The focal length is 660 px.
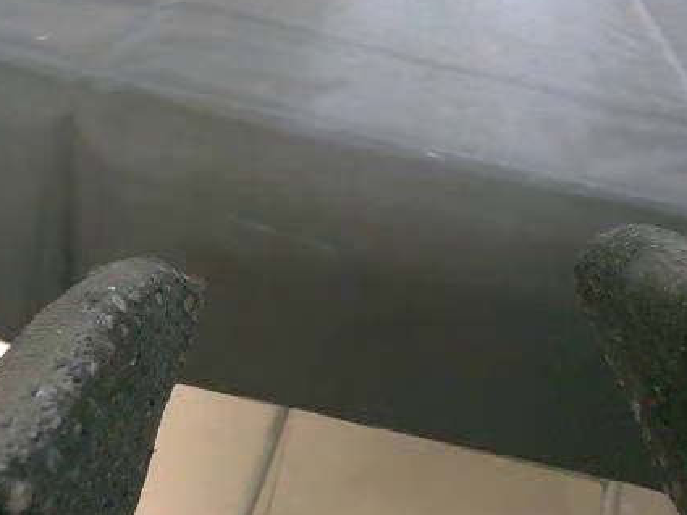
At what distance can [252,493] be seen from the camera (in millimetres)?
879

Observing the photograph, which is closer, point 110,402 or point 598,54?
point 110,402

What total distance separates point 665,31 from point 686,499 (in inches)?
15.45

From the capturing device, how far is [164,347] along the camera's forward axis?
88 mm

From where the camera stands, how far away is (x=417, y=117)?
0.904 feet

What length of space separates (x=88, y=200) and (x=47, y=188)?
0.057 feet

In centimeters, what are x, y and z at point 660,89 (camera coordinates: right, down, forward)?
(16.4, -8.7, 33.3)

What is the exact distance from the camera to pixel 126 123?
0.254 metres

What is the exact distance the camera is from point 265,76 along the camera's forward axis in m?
0.280

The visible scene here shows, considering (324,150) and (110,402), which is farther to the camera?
(324,150)

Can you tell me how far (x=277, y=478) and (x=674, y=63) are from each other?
74.4cm

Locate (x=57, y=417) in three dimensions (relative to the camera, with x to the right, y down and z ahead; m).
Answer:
(-0.027, 0.015, 0.062)

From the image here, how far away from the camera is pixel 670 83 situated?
1.114ft

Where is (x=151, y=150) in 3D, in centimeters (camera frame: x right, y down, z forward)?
(-7.5, -4.2, 25.4)

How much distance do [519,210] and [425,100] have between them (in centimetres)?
7.0

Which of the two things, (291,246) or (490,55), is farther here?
(490,55)

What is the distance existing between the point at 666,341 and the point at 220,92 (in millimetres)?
219

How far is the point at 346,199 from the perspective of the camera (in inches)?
9.85

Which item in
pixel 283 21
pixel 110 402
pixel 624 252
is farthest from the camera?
pixel 283 21

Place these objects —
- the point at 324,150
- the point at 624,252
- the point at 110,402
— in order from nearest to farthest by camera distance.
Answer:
1. the point at 110,402
2. the point at 624,252
3. the point at 324,150

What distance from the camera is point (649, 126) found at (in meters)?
0.300

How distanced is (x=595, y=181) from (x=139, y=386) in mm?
222

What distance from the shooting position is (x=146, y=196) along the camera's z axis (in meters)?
0.257
